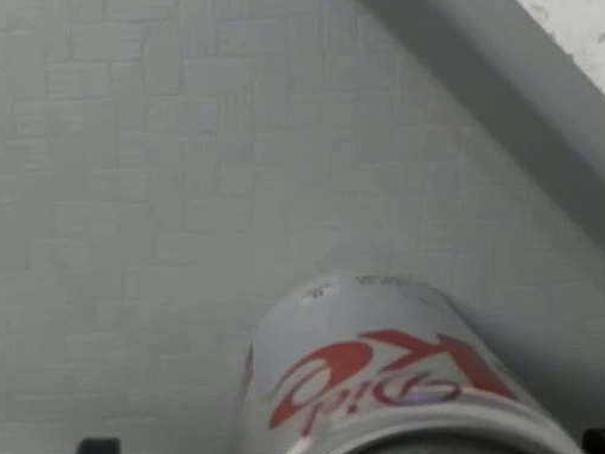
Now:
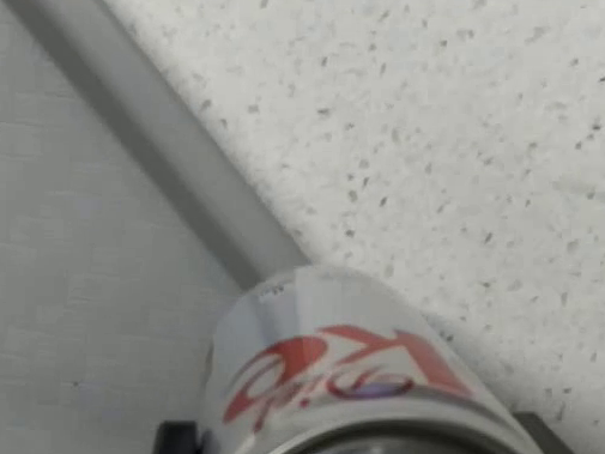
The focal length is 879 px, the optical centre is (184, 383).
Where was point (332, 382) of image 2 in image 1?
moved
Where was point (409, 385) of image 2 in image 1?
moved
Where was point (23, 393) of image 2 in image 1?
hidden
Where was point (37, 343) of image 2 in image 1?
hidden
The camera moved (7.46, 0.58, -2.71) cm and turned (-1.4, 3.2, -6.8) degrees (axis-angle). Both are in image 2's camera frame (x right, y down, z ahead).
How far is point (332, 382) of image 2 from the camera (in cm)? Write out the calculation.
Same point in image 1: it moved, so can't triangulate
Depth by eye ≈ 14.5 cm
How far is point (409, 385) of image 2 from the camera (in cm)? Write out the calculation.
Same point in image 1: it moved, so can't triangulate
Depth by eye ≈ 14.1 cm
